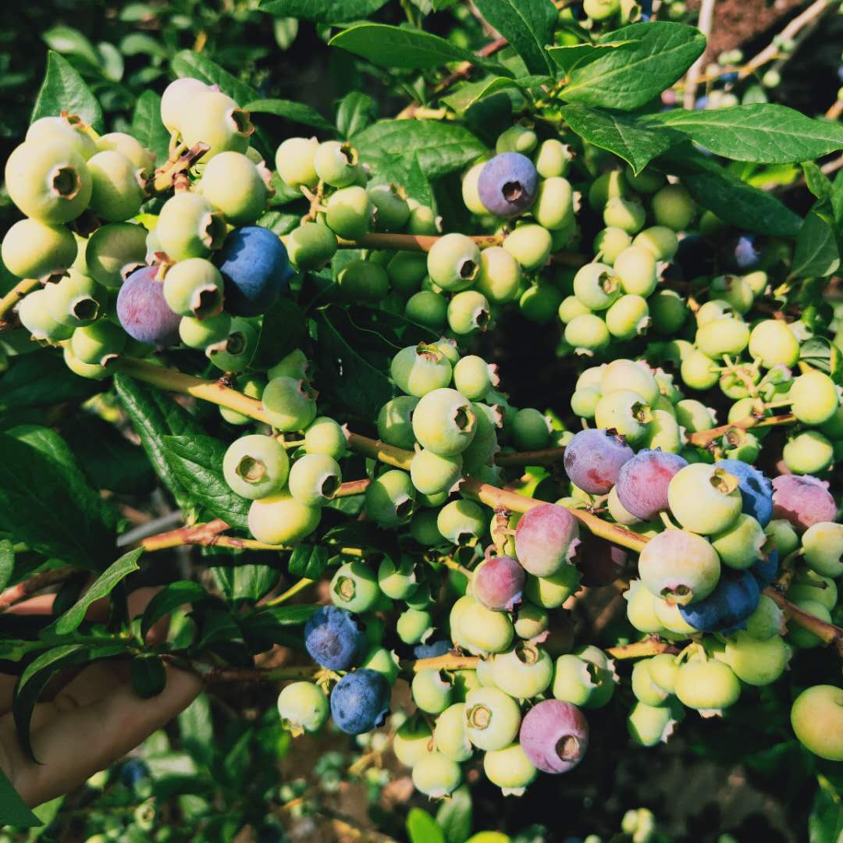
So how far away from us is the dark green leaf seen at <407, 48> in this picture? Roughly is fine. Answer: About 0.23 meters
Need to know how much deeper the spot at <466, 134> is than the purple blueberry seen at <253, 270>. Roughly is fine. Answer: About 0.07 meters
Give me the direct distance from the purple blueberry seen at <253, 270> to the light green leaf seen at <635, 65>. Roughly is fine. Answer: About 0.10 meters
